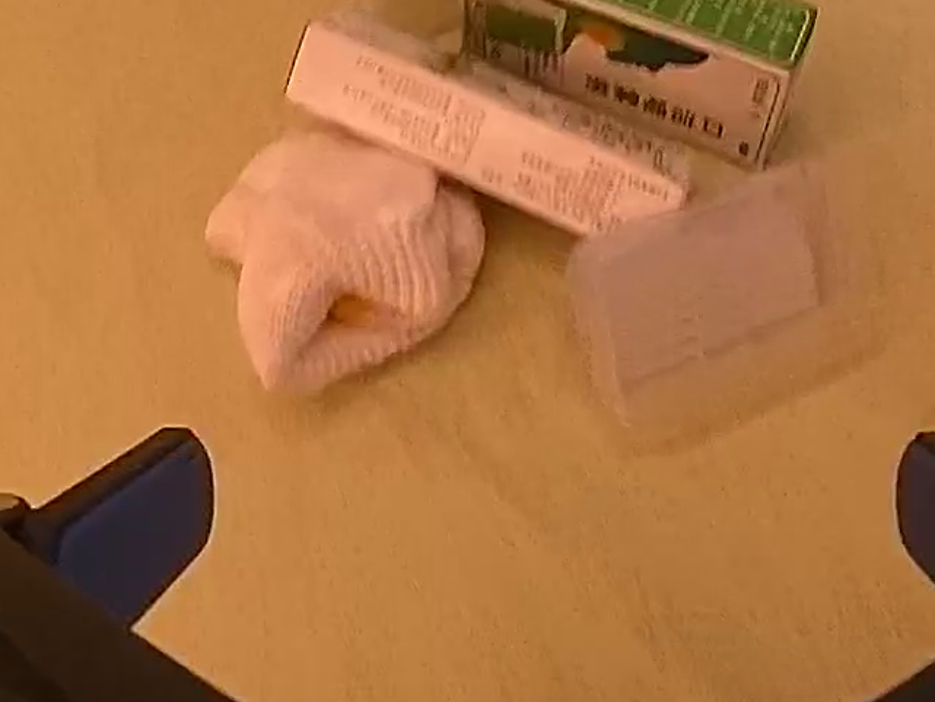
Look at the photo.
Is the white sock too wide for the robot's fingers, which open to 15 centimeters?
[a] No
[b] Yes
a
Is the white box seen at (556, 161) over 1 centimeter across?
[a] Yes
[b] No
a
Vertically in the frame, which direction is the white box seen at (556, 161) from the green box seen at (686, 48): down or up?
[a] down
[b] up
a
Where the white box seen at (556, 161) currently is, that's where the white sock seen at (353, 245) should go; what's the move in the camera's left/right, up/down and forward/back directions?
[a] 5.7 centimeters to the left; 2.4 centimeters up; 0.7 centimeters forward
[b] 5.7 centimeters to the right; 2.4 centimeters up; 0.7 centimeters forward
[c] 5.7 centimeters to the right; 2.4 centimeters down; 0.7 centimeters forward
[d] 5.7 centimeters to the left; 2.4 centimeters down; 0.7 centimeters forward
b
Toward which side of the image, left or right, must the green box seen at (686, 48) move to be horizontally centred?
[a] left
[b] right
a
